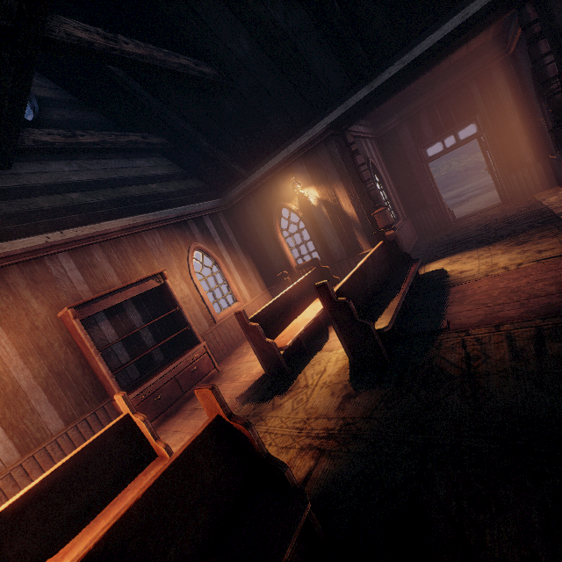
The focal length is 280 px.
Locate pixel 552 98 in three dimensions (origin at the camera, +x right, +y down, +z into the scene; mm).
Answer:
(4515, -3027, 4668)

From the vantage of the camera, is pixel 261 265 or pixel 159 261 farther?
pixel 261 265

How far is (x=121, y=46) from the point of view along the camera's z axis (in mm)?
4277

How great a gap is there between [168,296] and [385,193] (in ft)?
23.1

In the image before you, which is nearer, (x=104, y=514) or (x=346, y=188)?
(x=104, y=514)

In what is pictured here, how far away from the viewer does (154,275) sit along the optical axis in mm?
6109

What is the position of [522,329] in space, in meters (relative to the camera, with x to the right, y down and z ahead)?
(2.59, 0.52, 3.02)

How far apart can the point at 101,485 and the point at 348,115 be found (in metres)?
7.46

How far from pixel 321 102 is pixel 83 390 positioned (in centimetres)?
767

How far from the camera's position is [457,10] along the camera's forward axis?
4.88 meters

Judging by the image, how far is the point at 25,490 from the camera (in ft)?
7.87

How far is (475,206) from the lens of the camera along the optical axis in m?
15.2

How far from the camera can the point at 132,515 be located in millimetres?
1512

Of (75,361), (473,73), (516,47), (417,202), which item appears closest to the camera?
(75,361)

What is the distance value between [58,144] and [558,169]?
37.5ft

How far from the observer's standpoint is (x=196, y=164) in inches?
320

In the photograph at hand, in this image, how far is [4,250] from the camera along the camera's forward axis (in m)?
4.77

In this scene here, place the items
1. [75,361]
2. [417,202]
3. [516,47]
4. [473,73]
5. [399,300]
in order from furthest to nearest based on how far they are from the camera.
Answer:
[417,202] → [473,73] → [516,47] → [75,361] → [399,300]

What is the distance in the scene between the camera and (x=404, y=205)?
10.0 meters

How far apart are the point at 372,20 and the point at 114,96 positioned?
5700mm

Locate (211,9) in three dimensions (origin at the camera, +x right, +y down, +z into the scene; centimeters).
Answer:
(-125, -488, 505)

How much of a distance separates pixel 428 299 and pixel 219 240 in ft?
19.5

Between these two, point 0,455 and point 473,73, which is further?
point 473,73
